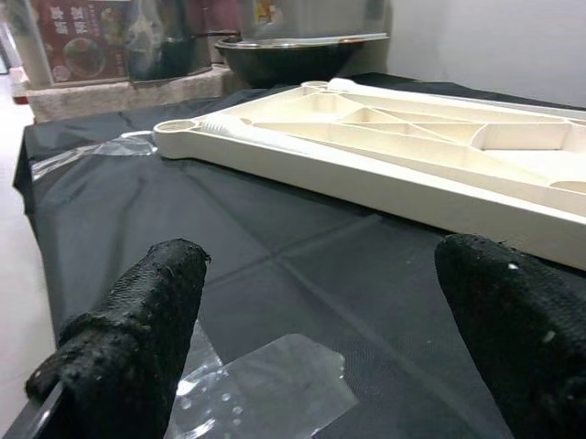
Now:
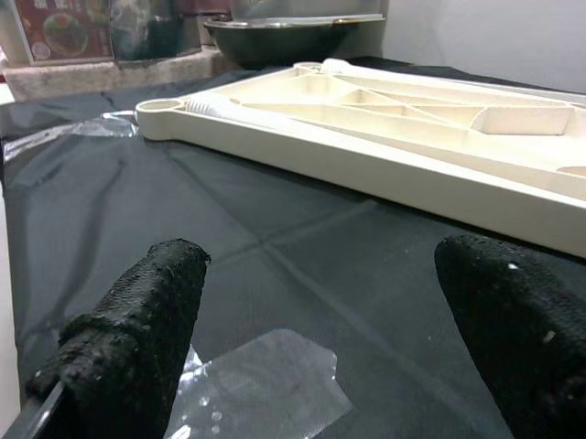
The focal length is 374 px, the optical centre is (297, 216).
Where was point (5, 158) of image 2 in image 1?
[34, 178]
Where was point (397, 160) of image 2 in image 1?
[400, 177]
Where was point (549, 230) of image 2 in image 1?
[543, 242]
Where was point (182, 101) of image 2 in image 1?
[197, 122]
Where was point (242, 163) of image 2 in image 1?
[254, 180]
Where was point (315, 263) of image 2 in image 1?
[324, 274]
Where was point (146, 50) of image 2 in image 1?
[160, 70]
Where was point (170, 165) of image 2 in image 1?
[187, 182]
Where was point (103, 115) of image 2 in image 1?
[122, 135]
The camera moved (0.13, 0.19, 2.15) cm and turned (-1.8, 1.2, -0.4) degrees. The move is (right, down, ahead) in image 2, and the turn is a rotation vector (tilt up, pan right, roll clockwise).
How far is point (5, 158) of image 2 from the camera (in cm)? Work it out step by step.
Match in image 1: (34, 178)
Lens distortion: small
With the camera's turn undone = (34, 178) rotated by (1.8, -1.2, 0.4) degrees = (21, 164)
Disparity in x = 21 − 5 = 16 px
Pixels from centre = 21 − 297 = -276 px
Depth = (focal length × move right − pixels from centre × move ahead) ÷ disparity = (374 × 0.13 − (-276) × 2.15) ÷ 16 = (48.62 − (-593.4)) ÷ 16 = 642.02 ÷ 16 = 40.1 cm
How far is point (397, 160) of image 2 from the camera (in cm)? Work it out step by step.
Match in image 1: (400, 177)
Lens distortion: small
With the camera's turn undone = (400, 177) rotated by (1.8, -1.2, 0.4) degrees = (392, 166)
Disparity in y = 166 − 160 = 6 px, too small to triangulate
Estimated depth ≈ 29.9 cm
